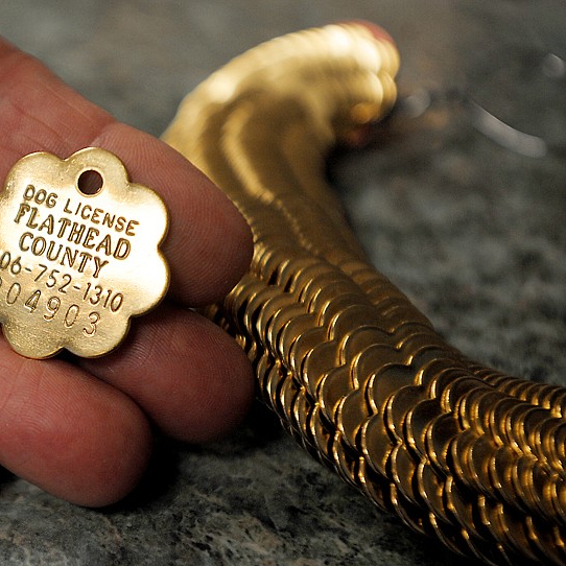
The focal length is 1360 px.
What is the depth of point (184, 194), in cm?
19.9
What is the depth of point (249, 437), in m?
0.215
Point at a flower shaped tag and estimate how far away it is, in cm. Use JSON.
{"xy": [67, 253], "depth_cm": 20.0}
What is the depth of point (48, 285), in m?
0.201
